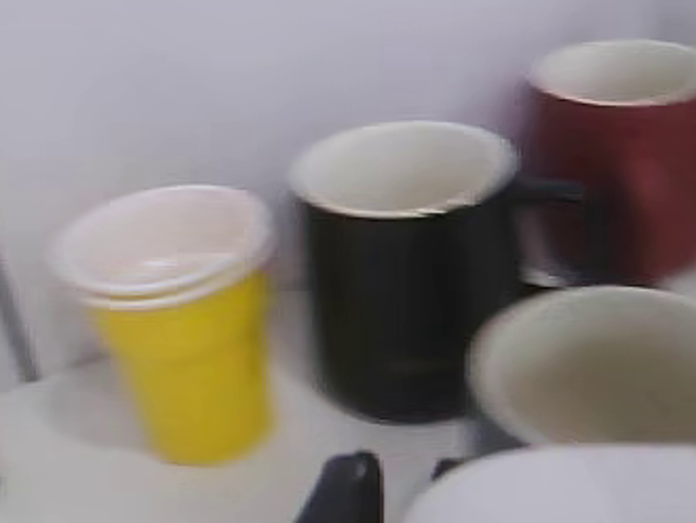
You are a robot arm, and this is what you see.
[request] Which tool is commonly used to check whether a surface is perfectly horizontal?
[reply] A spirit level
[request] What's the depth of the red mug at (633, 144) in this frame, in mm?
[reply] 409 mm
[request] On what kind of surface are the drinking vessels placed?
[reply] They are placed on a plain, light-coloured surface.
[request] How much distance separates the camera from pixel (85, 340), in mm?
[reply] 448 mm
[request] Using depth, how far is the red mug at (633, 144) from pixel (85, 340), in mm?
[reply] 243 mm
[request] Tell me the distance between the camera and pixel (479, 230). I need it in mm.
[reply] 357 mm
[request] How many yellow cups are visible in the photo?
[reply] One yellow cup
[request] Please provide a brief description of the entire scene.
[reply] The slightly blurry photo shows a group of drinking vessels, including a yellow cup with a white rim, a black mug and a red mug, in front of a pale wall. Another vessel with a pale interior is partly visible at the right. Part of a rounded white object and a dark, finger-like shape appear at the bottom edge.
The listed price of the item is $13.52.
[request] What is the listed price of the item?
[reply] The listed price of the item is $13.52.
